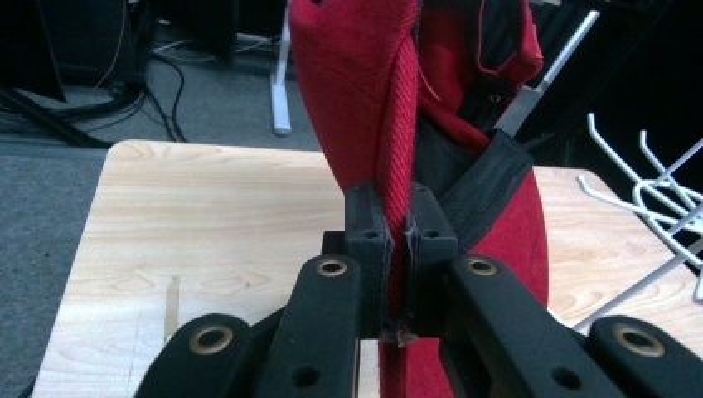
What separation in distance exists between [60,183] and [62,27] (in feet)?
1.718

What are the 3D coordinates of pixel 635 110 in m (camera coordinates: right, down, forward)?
(1.112, -0.342, 1.383)

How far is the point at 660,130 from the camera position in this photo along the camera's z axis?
1.338 metres

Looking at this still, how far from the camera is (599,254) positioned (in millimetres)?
512

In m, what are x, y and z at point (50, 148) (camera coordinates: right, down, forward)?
(-0.942, -0.157, 1.120)

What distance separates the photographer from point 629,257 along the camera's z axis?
52.7 centimetres

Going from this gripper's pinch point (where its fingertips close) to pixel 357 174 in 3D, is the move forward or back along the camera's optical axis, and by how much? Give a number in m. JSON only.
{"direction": "forward", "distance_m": 0.029}

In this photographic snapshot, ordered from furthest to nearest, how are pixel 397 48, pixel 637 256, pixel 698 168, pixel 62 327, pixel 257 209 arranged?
pixel 698 168 > pixel 637 256 > pixel 257 209 > pixel 62 327 > pixel 397 48

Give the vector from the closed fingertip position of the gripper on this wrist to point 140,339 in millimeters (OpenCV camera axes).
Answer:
(-172, 102, 161)

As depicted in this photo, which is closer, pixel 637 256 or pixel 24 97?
pixel 637 256

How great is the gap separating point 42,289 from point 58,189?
12.82 inches

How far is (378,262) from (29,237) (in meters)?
1.184

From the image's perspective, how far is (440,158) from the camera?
0.642ft

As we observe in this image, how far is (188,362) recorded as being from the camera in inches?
2.06

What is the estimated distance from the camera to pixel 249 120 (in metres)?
1.495

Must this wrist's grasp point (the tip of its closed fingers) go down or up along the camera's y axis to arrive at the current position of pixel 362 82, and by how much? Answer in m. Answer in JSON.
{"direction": "up", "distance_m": 0.044}

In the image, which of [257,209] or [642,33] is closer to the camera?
[257,209]

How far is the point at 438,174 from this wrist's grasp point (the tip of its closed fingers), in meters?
0.091

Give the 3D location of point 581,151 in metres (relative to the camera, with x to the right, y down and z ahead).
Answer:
(0.953, -0.192, 1.468)

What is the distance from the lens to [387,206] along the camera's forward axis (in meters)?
0.094

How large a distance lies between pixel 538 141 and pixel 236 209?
1473 mm

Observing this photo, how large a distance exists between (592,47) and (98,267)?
1676 mm

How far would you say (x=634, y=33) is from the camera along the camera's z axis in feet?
4.136

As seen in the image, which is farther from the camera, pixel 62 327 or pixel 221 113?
pixel 221 113

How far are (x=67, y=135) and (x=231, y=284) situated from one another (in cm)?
111.8

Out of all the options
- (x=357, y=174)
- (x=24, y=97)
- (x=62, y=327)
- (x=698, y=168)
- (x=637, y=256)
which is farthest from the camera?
(x=698, y=168)

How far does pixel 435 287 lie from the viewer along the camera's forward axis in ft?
0.271
